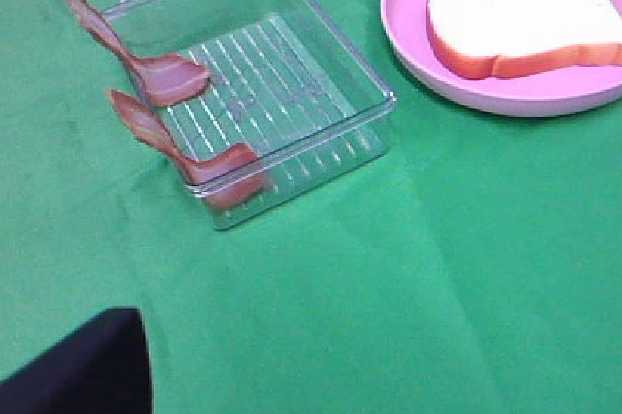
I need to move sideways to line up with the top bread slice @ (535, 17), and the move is 108 millimeters to the right.
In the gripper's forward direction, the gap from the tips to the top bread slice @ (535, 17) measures 405 millimeters.
